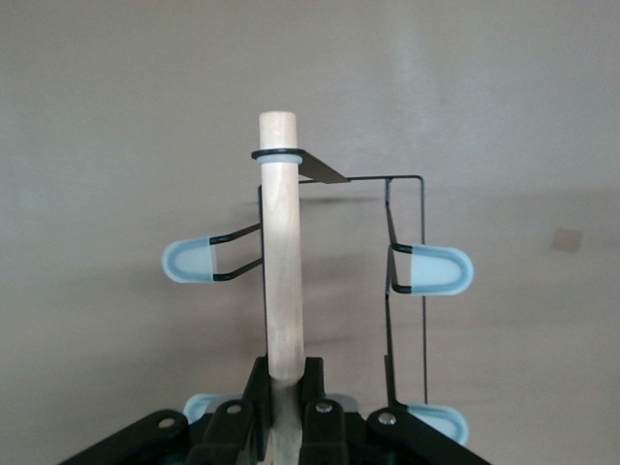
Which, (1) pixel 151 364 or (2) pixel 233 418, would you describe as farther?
(1) pixel 151 364

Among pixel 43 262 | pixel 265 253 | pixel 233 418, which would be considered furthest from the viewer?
pixel 43 262

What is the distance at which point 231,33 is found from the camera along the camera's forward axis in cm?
37.9

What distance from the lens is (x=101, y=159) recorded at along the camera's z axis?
1.284ft

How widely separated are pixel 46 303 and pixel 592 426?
624 millimetres

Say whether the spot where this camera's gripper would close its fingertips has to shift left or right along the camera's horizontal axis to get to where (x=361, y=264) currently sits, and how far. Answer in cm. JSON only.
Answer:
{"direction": "right", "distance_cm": 6.3}

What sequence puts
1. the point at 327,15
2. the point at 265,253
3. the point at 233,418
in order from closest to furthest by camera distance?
the point at 233,418 → the point at 265,253 → the point at 327,15

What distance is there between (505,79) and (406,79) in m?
0.10

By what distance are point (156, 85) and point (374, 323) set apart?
339 mm

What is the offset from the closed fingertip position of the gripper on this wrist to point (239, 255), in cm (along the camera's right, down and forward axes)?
(-6.8, -4.2, 23.8)

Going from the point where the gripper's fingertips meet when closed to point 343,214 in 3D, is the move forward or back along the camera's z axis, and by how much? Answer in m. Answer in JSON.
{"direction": "forward", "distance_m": 0.233}

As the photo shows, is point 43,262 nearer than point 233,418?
No

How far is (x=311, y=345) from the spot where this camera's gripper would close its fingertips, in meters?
0.25

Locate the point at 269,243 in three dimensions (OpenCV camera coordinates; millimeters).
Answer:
(-16, 3, 138)

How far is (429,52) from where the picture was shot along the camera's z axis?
38.2 cm

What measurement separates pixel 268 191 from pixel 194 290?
0.987 ft

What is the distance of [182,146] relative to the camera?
1.280 ft

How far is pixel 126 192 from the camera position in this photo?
0.40 meters

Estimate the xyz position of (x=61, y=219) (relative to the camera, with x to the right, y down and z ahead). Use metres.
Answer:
(-0.269, -0.018, 0.397)

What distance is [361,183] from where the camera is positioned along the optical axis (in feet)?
1.29

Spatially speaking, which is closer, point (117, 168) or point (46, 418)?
point (117, 168)

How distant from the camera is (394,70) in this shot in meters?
0.38

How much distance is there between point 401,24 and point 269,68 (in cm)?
14.1

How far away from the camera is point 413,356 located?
0.41 metres

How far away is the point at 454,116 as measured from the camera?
1.273 feet

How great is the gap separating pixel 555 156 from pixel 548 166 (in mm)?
12

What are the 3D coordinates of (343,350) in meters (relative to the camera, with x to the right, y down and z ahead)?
(0.033, 0.125, 0.412)
